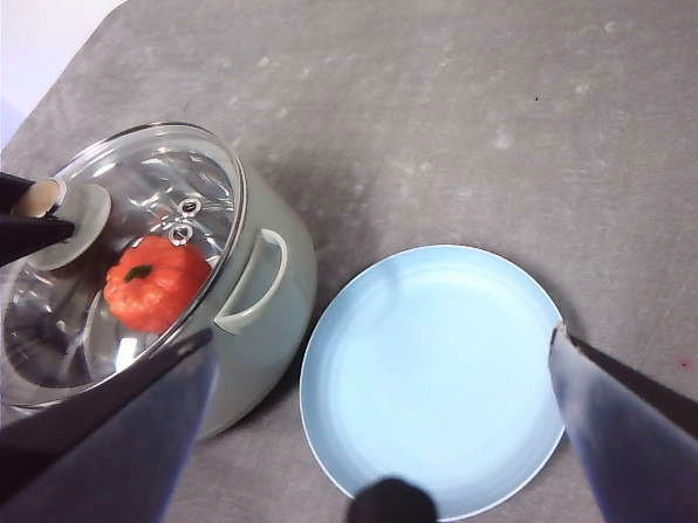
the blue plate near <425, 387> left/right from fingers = 3.1 cm to the right
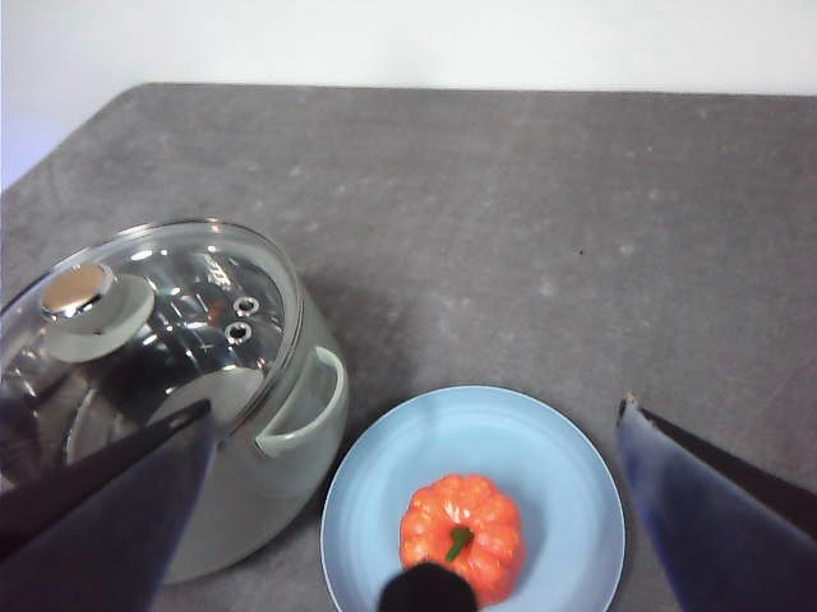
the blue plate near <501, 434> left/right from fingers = 6.3 cm to the right
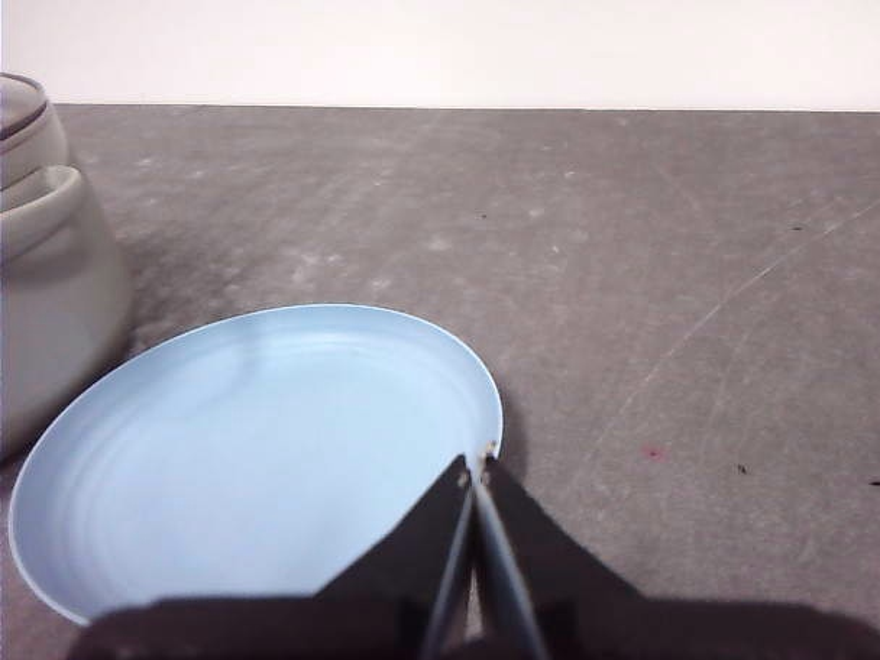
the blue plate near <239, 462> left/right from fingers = 10.7 cm to the left
